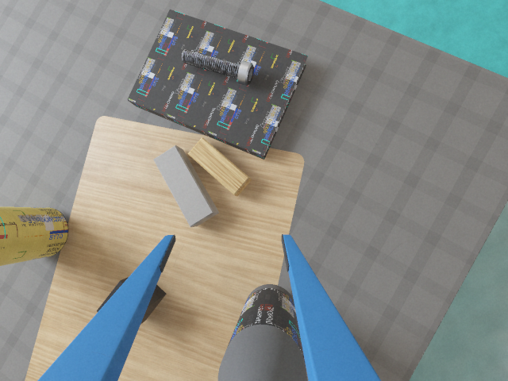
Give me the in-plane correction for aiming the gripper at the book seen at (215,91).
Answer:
2.9 cm left; 5.9 cm up
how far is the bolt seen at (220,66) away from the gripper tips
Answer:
22.2 cm
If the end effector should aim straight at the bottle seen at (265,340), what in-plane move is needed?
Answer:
2.2 cm right; 8.0 cm down
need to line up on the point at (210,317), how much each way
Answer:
3.7 cm left; 18.5 cm down
